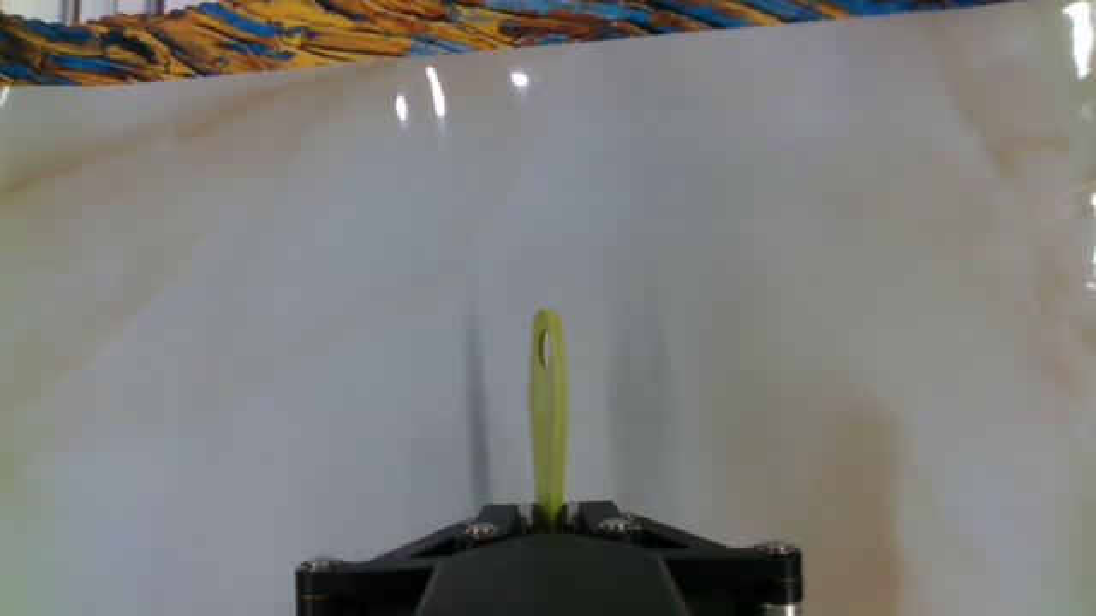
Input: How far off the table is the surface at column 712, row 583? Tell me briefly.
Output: It's 17.6 centimetres up.
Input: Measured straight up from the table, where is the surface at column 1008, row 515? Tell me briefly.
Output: Its height is 0.0 centimetres.
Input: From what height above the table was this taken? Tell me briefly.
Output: The camera is at 30.8 centimetres.
